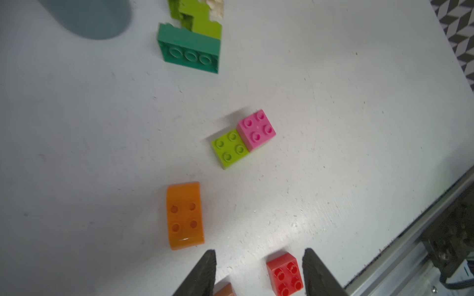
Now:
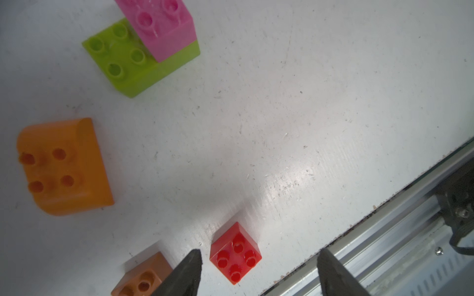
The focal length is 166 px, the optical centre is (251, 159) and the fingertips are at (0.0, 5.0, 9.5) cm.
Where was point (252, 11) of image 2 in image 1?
[294, 120]
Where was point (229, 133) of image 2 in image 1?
[280, 192]
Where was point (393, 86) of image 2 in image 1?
[379, 163]
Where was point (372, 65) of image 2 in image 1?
[365, 150]
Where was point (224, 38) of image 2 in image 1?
[279, 135]
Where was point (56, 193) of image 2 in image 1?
[185, 232]
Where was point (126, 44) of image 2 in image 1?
[235, 143]
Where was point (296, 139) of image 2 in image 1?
[323, 198]
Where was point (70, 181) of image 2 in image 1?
[194, 224]
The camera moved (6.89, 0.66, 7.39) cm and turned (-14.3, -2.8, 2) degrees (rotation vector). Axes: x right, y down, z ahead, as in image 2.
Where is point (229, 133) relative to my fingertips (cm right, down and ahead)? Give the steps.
Match in image 1: (280, 192)
Lens distortion: small
Corrected for the turn = (280, 192) rotated by (14.3, 2.8, -2) degrees = (288, 149)
Shift in x = 288 - 229 = 59 px
Pixels from centre = 288 - 251 = 37 px
Depth = (focal length * move right - pixels from centre * move ahead) / shift = (166 * 6.89 - 37 * 7.39) / 59 = (1143.74 - 273.43) / 59 = 870.31 / 59 = 14.8 cm
Right of the camera = (x - centre x) * depth / focal length = (229 - 251) * 14.8 / 166 = -2.0 cm
Down from the camera = (y - centre y) * depth / focal length = (133 - 159) * 14.8 / 166 = -2.3 cm
Offset = (right, down, depth) - fingertips = (-2.0, -2.3, 14.8) - (0.0, 5.0, 9.5) = (-2.0, -7.3, 5.3) cm
Between the fingers? no
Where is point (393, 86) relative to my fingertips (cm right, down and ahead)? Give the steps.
Match in image 1: (379, 163)
Lens distortion: small, but non-square pixels can throw off triangulation
Depth ≈ 17.2 cm
Right of the camera ≈ 14.7 cm
Down from the camera ≈ -7.2 cm
Offset = (right, down, depth) - fingertips = (14.7, -7.2, 17.2) - (0.0, 5.0, 9.5) = (14.7, -12.2, 7.7) cm
Between the fingers? no
